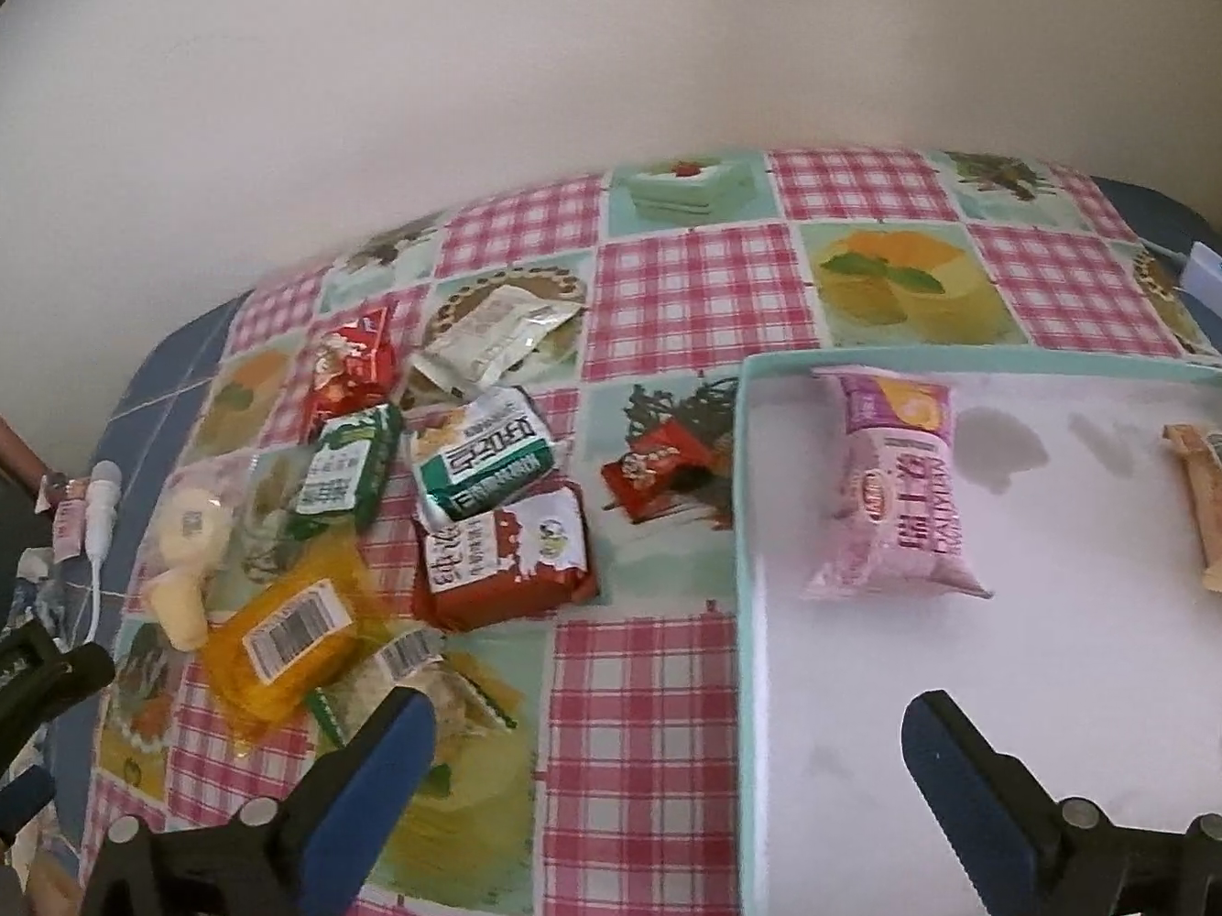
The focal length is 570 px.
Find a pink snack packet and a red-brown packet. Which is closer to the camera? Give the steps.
Pink snack packet: at (895, 523), depth ≈ 17.2 cm
Red-brown packet: at (540, 569), depth ≈ 20.1 cm
Depths: 17.2 < 20.1
Closer: pink snack packet
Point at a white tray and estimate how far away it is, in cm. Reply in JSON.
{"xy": [849, 855], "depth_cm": 15.4}
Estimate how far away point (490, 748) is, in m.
0.195
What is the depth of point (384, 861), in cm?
17.6
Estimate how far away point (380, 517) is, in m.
0.261
